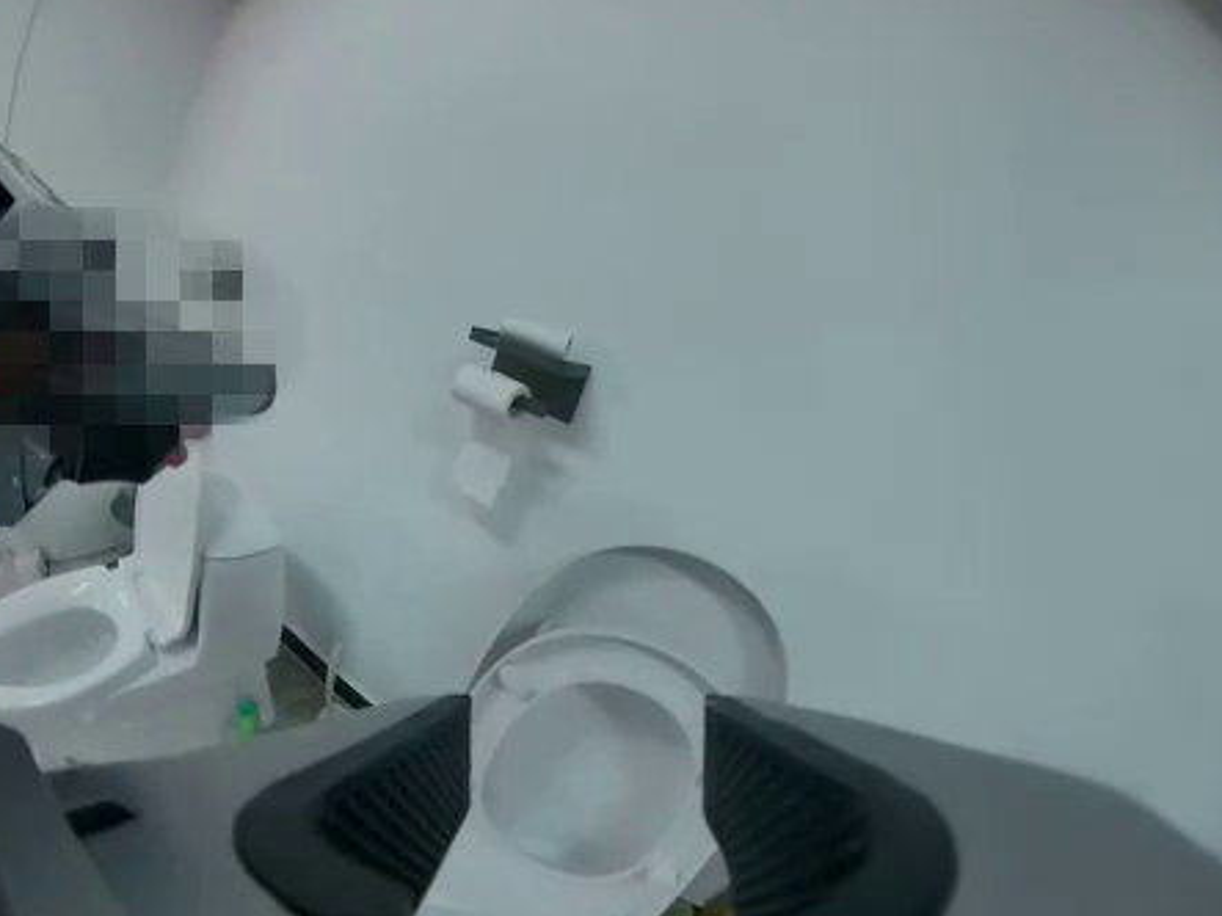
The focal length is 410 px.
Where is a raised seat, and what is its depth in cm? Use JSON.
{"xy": [591, 760], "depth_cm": 48.5}
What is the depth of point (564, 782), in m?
0.495
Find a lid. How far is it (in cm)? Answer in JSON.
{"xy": [666, 597], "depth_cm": 45.3}
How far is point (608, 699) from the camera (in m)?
0.475
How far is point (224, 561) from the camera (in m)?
0.608
